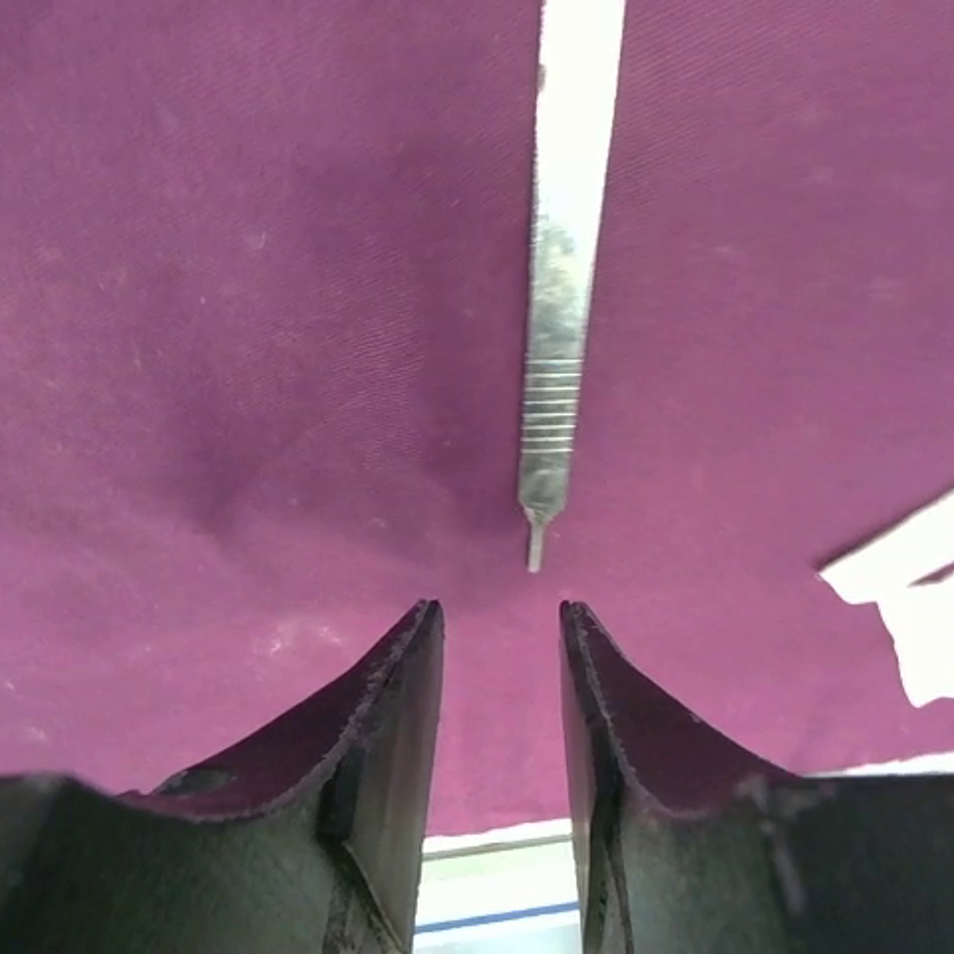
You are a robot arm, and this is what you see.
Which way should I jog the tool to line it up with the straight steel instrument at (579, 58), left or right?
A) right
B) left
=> A
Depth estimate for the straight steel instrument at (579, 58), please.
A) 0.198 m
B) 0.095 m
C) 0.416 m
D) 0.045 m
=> B
